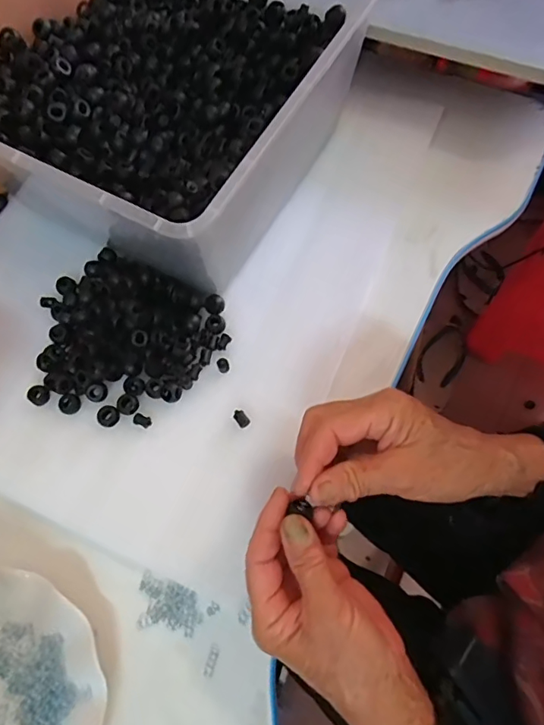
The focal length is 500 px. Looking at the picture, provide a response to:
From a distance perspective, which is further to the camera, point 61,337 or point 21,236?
point 21,236

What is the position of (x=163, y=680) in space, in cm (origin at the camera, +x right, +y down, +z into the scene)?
(-7.8, 22.7, 34.7)

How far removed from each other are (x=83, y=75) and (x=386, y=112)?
0.297 meters

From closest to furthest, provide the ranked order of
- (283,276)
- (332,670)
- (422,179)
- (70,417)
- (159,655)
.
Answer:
1. (332,670)
2. (159,655)
3. (70,417)
4. (283,276)
5. (422,179)

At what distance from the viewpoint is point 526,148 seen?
1.691 ft

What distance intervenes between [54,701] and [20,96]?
1.527 feet

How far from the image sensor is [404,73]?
21.00 inches

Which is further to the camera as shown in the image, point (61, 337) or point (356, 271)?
point (356, 271)

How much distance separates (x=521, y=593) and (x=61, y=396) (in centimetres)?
39.6

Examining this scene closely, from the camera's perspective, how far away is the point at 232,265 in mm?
446

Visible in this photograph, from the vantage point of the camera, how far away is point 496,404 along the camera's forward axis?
1061mm

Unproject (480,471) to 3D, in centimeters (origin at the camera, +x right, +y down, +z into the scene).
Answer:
(12.7, 6.7, 30.4)

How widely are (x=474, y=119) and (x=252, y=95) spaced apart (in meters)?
0.244

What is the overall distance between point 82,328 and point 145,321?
5.7 centimetres

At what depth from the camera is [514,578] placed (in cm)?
38.2

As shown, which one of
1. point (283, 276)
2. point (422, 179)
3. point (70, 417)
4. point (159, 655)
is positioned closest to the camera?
point (159, 655)

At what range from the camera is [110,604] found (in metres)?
0.370

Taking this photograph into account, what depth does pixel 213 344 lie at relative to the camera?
1.396 ft

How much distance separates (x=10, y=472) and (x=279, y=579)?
0.244 meters

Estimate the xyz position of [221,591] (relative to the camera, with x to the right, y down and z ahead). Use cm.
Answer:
(-3.8, 17.2, 36.8)

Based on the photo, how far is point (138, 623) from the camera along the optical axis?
362mm

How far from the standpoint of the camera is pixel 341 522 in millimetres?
321
